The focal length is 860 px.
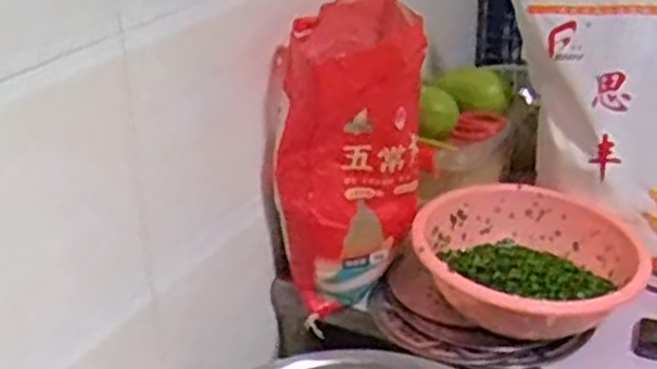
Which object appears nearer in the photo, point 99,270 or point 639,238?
point 99,270

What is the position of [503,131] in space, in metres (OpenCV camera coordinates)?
(0.270, -0.081, 1.319)

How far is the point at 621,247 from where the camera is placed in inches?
45.97

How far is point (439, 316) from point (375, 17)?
412 mm

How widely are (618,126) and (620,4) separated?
0.166 m

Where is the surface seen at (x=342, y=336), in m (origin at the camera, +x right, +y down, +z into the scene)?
(0.020, 0.209, 1.189)

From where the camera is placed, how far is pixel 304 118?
3.503 ft

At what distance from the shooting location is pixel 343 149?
1.100 meters

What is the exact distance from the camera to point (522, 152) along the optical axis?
52.97 inches

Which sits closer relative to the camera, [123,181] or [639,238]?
[123,181]

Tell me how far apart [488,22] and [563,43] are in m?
0.564

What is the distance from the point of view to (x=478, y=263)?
1.166m

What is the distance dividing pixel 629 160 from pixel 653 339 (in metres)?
0.242

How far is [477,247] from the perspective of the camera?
1.239 metres

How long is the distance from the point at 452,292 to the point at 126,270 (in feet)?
1.294

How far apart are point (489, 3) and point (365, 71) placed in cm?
76.6

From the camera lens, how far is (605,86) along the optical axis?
1.162 meters

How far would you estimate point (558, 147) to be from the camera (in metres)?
1.265

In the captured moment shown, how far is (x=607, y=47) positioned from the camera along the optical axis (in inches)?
45.07

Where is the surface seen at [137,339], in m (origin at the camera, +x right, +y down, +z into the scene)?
(-0.236, 0.191, 1.078)
